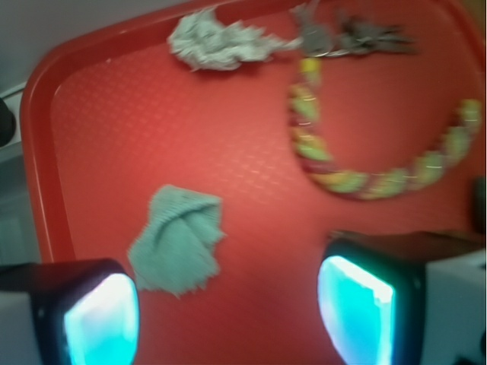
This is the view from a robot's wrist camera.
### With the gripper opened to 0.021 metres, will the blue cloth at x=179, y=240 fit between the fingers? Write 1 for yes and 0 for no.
0

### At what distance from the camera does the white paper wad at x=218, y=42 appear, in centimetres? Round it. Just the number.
16

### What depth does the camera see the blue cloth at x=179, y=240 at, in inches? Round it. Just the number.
6

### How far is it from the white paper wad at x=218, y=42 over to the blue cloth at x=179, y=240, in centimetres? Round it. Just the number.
13

